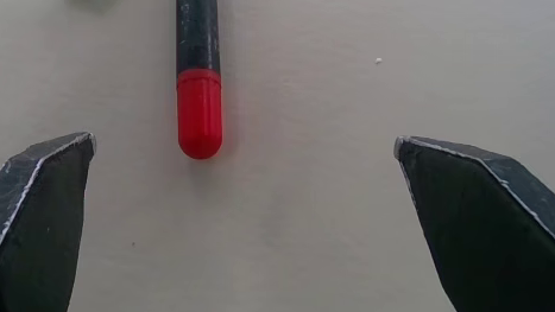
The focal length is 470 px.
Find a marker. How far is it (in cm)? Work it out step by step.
Location: (199, 78)
Edge pixels: (175, 34), (217, 34)
Span in the image = 217 - 175 = 42 px
True span: about 1.7 cm
Distance from the camera = focal length * true span / span in the image = 470 * 1.7 / 42 = 19.0 cm
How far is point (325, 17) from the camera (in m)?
0.202
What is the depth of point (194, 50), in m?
0.188
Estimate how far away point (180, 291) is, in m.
0.154
